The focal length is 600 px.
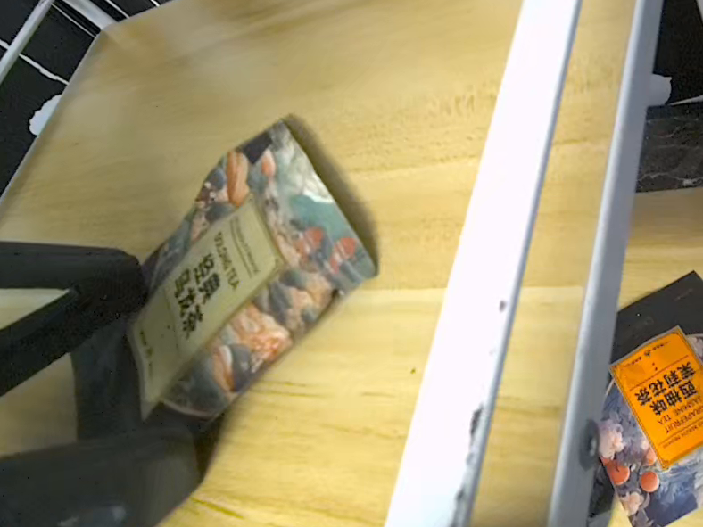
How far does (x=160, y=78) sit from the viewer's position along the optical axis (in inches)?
10.41

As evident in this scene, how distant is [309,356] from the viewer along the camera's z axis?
0.142 meters

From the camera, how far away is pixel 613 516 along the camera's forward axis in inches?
9.28

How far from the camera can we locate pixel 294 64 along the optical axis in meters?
0.204

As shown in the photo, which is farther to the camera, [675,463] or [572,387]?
[675,463]

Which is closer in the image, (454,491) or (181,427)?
(454,491)

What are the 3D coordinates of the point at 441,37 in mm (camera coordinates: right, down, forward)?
(24, -56, 161)

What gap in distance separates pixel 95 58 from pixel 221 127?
13.9 centimetres

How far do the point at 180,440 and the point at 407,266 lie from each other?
6.4 cm

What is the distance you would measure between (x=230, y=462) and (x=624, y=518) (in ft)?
0.575

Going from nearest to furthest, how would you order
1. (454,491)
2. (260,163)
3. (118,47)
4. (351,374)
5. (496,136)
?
1. (454,491)
2. (496,136)
3. (351,374)
4. (260,163)
5. (118,47)

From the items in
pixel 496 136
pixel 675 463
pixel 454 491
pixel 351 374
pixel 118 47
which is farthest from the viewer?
pixel 118 47

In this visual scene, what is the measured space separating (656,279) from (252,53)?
0.198m

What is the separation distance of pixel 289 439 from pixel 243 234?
2.28 inches

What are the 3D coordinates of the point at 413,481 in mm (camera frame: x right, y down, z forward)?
(8, 25, 75)

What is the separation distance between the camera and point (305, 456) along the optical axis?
0.129 meters

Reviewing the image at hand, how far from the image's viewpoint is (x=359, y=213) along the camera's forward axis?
0.152 m

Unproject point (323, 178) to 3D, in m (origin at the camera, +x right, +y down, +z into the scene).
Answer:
(-0.006, -0.021, 0.167)

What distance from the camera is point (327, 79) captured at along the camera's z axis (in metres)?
0.188

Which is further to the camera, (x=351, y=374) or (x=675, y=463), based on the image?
(x=675, y=463)

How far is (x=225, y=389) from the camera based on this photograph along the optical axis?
6.03 inches

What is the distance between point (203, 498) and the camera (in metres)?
0.145

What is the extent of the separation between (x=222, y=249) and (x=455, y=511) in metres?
0.119
